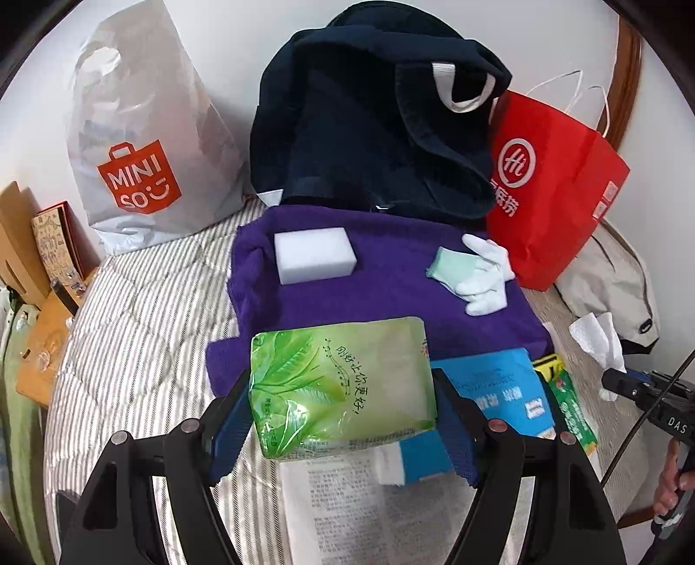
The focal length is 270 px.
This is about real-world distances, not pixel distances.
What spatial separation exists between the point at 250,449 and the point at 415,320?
0.546ft

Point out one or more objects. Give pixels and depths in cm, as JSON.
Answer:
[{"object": "white sponge block", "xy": [315, 256], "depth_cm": 27.2}, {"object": "red paper bag", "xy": [552, 186], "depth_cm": 24.9}, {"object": "dark navy bag", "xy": [373, 130], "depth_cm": 32.8}, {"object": "white Miniso bag", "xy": [148, 143], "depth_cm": 17.3}, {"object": "purple towel", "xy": [382, 300], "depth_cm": 29.0}, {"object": "green tissue pack", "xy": [338, 387], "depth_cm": 9.5}]

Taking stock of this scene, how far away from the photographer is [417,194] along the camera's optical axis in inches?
14.59

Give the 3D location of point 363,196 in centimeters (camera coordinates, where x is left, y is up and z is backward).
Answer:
(-2.7, 14.3, -34.1)

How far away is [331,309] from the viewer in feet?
0.896

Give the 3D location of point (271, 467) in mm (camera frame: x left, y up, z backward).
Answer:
(57, -129, -174)

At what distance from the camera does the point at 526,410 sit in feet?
0.554

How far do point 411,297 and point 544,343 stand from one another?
0.176 meters

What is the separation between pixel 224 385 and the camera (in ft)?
0.637

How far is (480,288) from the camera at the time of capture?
0.977 ft

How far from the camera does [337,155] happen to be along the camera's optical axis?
1.132ft

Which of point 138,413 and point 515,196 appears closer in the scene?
point 138,413

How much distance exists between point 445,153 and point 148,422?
44.0 centimetres

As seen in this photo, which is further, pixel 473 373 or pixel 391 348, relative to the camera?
pixel 473 373

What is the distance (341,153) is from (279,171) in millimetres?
94

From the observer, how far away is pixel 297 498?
6.30 inches

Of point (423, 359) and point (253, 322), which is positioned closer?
point (423, 359)

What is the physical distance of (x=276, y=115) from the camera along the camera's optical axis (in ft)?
0.967
